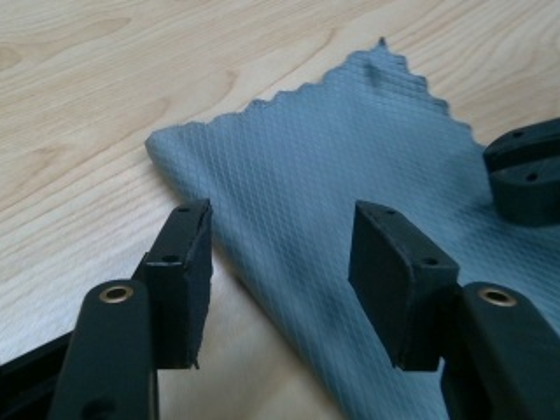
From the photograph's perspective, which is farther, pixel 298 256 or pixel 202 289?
pixel 298 256

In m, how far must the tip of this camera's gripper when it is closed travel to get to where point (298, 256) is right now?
0.014

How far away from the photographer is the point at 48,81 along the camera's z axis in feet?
0.493

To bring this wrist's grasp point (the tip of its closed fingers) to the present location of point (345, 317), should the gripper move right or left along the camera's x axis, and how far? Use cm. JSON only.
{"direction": "right", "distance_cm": 1.9}

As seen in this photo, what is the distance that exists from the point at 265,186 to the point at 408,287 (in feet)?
0.236

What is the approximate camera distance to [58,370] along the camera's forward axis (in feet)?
0.200

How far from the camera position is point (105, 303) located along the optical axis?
6.3 centimetres

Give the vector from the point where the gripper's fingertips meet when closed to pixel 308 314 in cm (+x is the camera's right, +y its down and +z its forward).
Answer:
(0.9, 2.4, 0.1)

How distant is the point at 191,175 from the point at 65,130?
0.057 m

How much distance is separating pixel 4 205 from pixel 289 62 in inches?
5.25

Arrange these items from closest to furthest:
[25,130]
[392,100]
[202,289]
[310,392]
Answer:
[202,289] → [310,392] → [25,130] → [392,100]

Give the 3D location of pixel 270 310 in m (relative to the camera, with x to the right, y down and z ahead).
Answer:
(-0.003, 0.031, 0.115)

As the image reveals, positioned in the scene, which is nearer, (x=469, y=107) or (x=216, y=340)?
(x=216, y=340)

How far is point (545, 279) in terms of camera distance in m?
0.123

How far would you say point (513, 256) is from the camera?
12.7cm

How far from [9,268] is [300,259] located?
0.091 meters

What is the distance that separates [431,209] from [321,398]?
0.076 m

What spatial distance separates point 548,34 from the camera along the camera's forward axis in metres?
0.227

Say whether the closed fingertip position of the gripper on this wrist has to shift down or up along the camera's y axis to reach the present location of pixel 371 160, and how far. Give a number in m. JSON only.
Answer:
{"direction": "up", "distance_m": 0.027}

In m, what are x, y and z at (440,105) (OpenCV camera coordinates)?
(0.069, -0.045, 0.172)

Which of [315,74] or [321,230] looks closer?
[321,230]

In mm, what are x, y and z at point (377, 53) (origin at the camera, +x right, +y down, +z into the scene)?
(44, -72, 178)

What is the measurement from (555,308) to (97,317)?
122mm

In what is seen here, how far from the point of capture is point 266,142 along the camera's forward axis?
0.145 m

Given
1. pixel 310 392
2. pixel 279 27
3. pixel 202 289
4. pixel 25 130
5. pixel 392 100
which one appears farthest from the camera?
pixel 279 27

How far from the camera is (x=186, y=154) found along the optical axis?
0.429ft

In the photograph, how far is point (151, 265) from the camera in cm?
6.9
